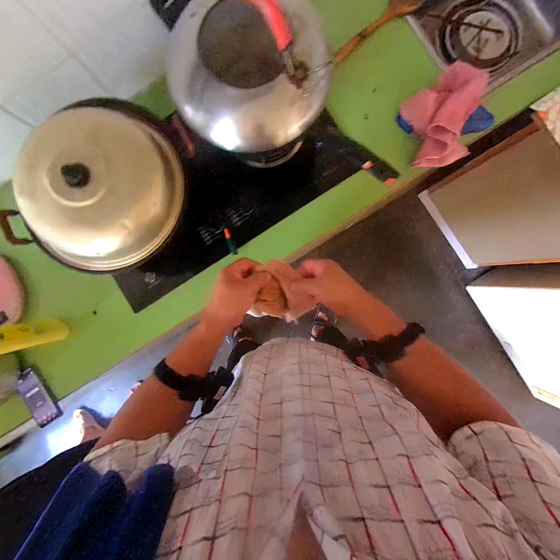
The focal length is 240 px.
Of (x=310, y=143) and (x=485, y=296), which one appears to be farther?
(x=485, y=296)

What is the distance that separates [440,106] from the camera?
585 mm

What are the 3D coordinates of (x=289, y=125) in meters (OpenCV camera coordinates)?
(0.020, -0.328, 0.510)

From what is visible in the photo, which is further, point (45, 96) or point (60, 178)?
point (45, 96)

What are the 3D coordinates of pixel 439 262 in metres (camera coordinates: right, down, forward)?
(0.898, -0.097, 1.353)

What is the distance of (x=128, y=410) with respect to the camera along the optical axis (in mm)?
339

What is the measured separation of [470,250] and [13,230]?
1765 millimetres

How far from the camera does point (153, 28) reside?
1.726ft

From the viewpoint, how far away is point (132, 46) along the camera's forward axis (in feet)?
1.808

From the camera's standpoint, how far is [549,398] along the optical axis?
120.9 centimetres

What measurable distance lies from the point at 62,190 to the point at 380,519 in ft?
2.160

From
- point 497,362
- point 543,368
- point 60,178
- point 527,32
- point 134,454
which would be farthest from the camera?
point 497,362

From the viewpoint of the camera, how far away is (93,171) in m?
0.459

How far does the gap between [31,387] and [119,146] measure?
2.218 feet

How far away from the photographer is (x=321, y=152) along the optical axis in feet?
2.113

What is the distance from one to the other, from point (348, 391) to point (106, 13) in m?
0.848

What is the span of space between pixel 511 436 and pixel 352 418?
158 mm

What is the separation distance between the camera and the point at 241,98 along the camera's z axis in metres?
0.493

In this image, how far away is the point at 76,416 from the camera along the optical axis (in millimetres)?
1286

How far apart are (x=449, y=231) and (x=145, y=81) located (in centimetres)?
145.3

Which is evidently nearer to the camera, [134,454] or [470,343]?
[134,454]

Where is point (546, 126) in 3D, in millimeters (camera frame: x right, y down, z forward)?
(677, -391, 612)

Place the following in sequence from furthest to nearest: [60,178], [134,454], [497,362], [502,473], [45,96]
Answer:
1. [497,362]
2. [45,96]
3. [60,178]
4. [134,454]
5. [502,473]
